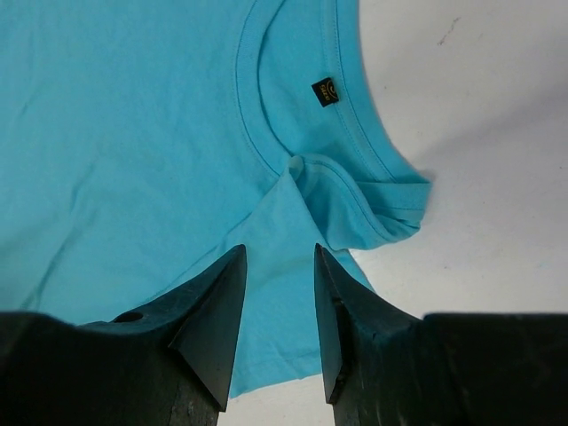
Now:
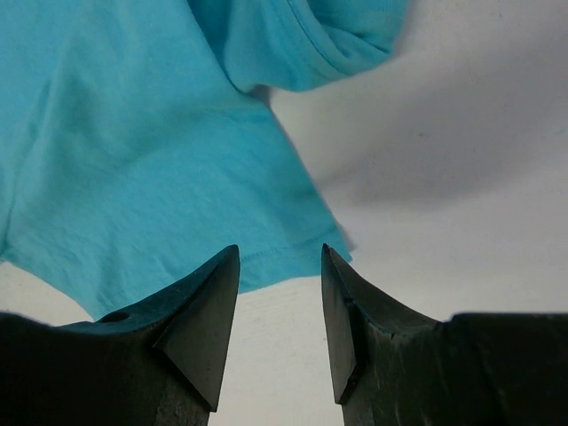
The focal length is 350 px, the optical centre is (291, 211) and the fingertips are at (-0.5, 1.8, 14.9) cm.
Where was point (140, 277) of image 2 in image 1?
[260, 357]
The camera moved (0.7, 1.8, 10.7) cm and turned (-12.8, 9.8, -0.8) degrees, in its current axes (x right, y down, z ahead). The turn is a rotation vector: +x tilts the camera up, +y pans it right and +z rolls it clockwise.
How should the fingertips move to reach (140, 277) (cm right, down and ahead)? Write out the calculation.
Match in image 1: (260, 357)
Lens distortion: small
Without the rotation = (260, 357) rotated by (12.8, -9.8, 0.8) degrees = (200, 274)
Shift in x = 200 − 140 = 60 px
Pixels from centre = 200 − 291 = -91 px
Depth = (focal length × move right − pixels from centre × move ahead) ÷ shift = (350 × 0.7 − (-91) × 10.7) ÷ 60 = (245 − (-973.7)) ÷ 60 = 1218.7 ÷ 60 = 20.3 cm
Right of the camera = (x − centre x) × depth ÷ focal length = (140 − 291) × 20.3 ÷ 350 = -8.8 cm
Down from the camera = (y − centre y) × depth ÷ focal length = (277 − 211) × 20.3 ÷ 350 = 3.8 cm
From the fingertips = (right, down, depth) − fingertips = (-8.8, 3.8, 20.3) − (-0.5, 1.8, 14.9) = (-8.3, 2.0, 5.4) cm
Between the fingers? no
